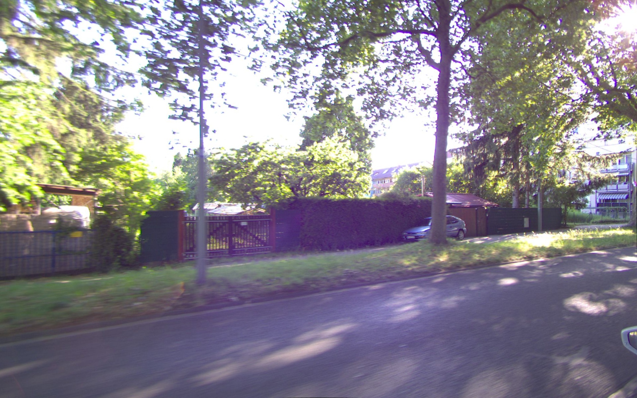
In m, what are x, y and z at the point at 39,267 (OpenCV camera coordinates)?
(-8.93, 2.02, 10.36)

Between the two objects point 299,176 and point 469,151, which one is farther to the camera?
point 469,151

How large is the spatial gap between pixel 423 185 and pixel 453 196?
6.57 metres

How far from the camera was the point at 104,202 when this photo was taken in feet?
43.0

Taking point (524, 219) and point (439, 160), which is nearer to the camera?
point (439, 160)

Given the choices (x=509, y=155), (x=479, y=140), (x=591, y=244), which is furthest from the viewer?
(x=479, y=140)

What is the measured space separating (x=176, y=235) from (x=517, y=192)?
96.8 feet

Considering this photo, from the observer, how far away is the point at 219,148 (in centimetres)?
1761

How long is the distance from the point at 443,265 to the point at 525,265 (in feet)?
6.35

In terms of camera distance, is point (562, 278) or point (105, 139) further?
point (105, 139)

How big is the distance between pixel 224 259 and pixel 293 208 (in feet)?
13.5

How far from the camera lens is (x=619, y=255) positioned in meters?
8.98

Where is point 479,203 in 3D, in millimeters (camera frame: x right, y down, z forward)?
(12605, 130, 25941)

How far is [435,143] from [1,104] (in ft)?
38.7

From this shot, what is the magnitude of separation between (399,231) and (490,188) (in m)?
16.8

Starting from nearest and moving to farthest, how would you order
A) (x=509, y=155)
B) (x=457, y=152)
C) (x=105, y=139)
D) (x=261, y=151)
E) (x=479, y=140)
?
(x=105, y=139) < (x=261, y=151) < (x=509, y=155) < (x=479, y=140) < (x=457, y=152)

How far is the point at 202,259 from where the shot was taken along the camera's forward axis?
12160mm

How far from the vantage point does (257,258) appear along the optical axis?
1208 centimetres

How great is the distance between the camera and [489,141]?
25.0 meters

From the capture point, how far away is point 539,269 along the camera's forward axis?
7.05m

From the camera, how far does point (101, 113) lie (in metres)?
14.1

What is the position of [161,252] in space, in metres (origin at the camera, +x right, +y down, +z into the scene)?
(-6.01, 1.84, 12.31)

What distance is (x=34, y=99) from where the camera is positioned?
1107cm
